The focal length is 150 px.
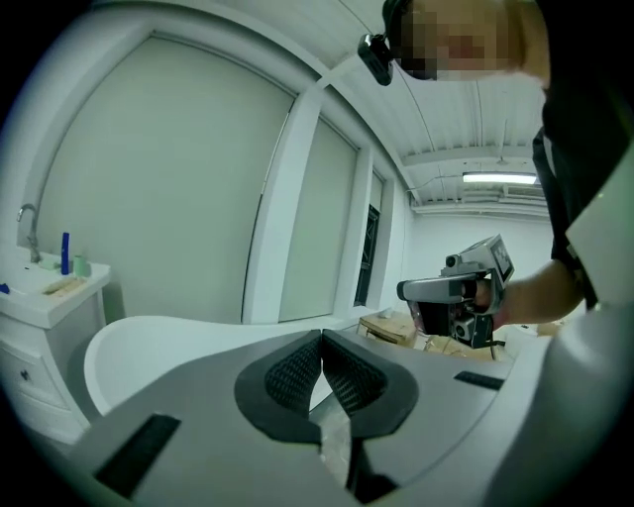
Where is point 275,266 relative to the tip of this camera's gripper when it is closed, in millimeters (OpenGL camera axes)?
(-297, -29, -878)

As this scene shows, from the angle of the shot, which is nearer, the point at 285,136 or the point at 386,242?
the point at 285,136

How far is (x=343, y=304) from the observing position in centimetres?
162.5

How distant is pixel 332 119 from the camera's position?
1327 mm

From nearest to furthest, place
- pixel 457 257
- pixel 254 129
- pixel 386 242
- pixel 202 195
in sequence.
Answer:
pixel 457 257 → pixel 202 195 → pixel 254 129 → pixel 386 242

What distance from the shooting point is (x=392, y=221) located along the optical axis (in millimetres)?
2191

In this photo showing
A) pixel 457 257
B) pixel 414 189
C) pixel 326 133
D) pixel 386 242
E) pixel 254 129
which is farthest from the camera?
pixel 414 189

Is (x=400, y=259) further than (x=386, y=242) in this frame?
Yes

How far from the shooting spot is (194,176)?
0.695 meters

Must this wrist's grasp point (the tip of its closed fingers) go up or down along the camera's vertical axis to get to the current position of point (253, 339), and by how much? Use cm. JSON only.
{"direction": "down", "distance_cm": 47.0}

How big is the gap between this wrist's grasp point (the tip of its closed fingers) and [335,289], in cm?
163.7

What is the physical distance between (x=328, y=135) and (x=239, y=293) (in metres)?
1.803

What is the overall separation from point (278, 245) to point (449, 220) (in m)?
3.566

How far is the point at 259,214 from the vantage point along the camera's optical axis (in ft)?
3.316

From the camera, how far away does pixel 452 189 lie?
7.477ft

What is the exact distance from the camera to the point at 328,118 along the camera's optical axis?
4.333 feet

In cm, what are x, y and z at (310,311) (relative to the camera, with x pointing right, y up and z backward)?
(-8.0, -57.8, -146.1)

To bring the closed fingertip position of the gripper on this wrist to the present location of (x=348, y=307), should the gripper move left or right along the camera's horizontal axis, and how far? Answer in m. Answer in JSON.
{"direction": "right", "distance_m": 0.322}

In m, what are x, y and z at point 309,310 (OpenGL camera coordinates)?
(-0.089, -0.562, -1.449)

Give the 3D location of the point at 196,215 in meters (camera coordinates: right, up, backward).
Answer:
(-0.739, 0.240, -0.743)

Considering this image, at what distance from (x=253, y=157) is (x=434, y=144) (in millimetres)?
2356

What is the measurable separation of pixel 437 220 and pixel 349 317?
2982 millimetres

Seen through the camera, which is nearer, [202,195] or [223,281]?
[202,195]

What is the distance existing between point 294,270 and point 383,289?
1542 mm

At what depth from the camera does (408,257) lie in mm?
2958

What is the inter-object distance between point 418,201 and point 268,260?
134.58 inches

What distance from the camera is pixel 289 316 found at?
128.9 cm
